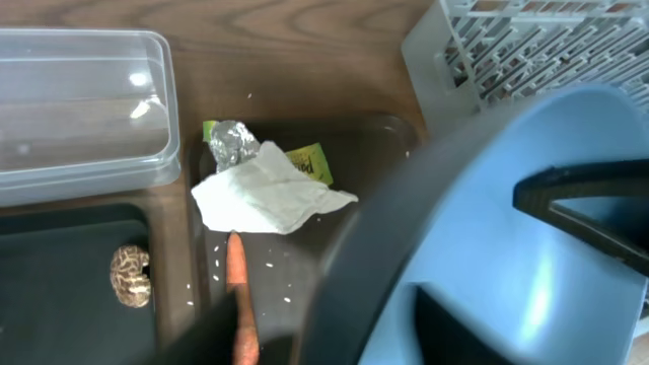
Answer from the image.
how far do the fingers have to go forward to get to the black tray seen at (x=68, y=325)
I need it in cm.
14.2 centimetres more.

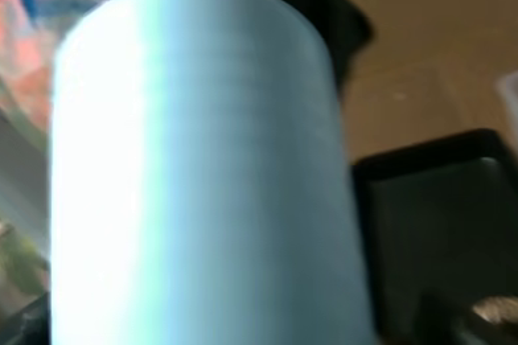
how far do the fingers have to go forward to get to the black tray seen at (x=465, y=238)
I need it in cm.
31.6 centimetres more.

